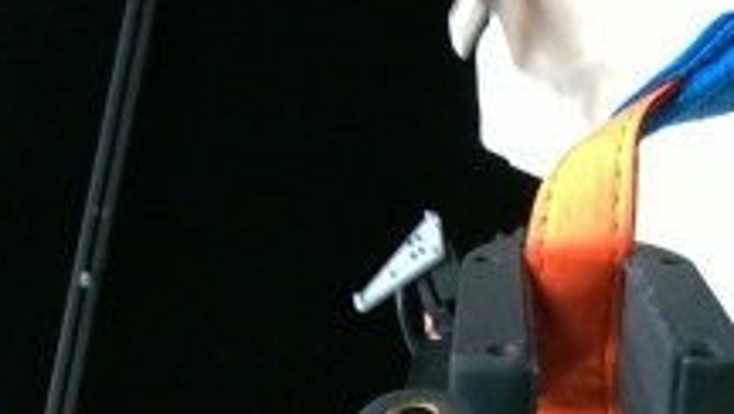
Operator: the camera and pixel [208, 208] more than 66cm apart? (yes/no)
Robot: yes
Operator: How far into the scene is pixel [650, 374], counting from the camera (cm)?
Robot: 8.1cm
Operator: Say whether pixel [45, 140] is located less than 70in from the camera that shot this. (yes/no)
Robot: yes
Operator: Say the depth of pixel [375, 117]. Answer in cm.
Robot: 129.9cm
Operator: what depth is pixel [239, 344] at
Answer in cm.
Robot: 126.9cm
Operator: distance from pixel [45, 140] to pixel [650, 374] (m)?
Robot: 1.226m
